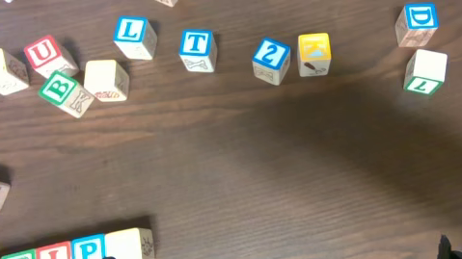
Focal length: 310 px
1. What would you say the width of the white-and-green cube at 425,72 is? Answer in millimetres. No need to be exact. Leave out the unit.
35
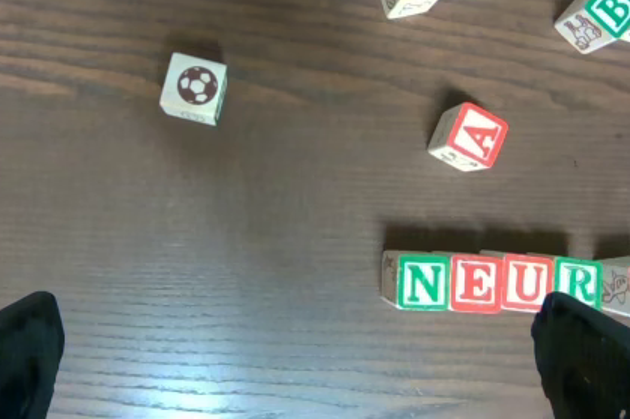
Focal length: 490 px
2. What would you say the width of the red-faced cube at 475,269 is? Answer in millimetres. No need to be exact. Leave out the unit.
26
